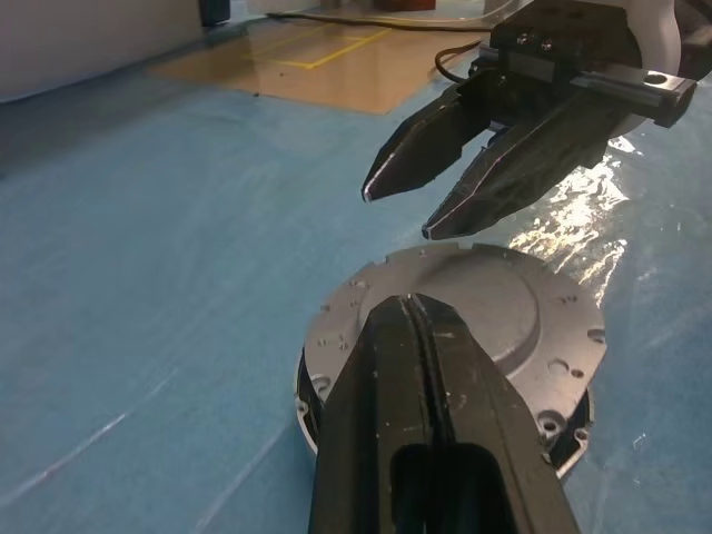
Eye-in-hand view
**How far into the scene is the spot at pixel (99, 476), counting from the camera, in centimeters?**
Roughly 15.6 cm.

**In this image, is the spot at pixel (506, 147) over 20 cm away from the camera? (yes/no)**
No.

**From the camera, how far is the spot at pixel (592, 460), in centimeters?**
Roughly 16.0 cm.

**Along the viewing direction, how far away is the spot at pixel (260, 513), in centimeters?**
Roughly 14.6 cm.

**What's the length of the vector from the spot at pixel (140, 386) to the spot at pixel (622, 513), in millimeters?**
Roughly 191 mm.

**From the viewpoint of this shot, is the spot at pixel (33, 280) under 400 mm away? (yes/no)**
Yes.

